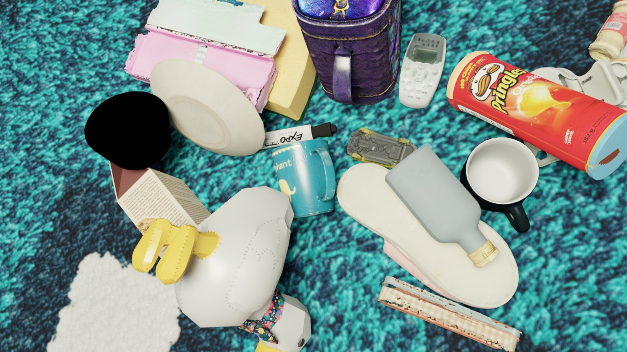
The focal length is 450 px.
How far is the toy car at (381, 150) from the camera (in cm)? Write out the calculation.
Edges: (352, 132), (416, 149)
Actual span parallel to the image plane: about 9.7 cm
Span in the image = sqrt((416 - 352)^2 + (149 - 132)^2) = 66 px
Distance from the camera = focal length * actual span / span in the image = 450 * 9.7 / 66 = 66.1 cm
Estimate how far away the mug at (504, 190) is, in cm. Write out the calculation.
Edges: (517, 140), (517, 231)
Actual span parallel to the image plane: about 12.0 cm
Span in the image = 231 - 140 = 91 px
Distance from the camera = focal length * actual span / span in the image = 450 * 12.0 / 91 = 59.3 cm
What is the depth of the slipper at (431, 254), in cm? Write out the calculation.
Edges: (337, 189), (517, 288)
Actual span parallel to the image plane: about 28.3 cm
Span in the image = sqrt((517 - 337)^2 + (288 - 189)^2) = 205 px
Distance from the camera = focal length * actual span / span in the image = 450 * 28.3 / 205 = 62.1 cm
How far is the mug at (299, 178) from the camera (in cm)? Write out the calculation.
Edges: (299, 141), (315, 215)
Actual span parallel to the image plane: about 10.8 cm
Span in the image = sqrt((315 - 299)^2 + (215 - 141)^2) = 76 px
Distance from the camera = focal length * actual span / span in the image = 450 * 10.8 / 76 = 63.9 cm
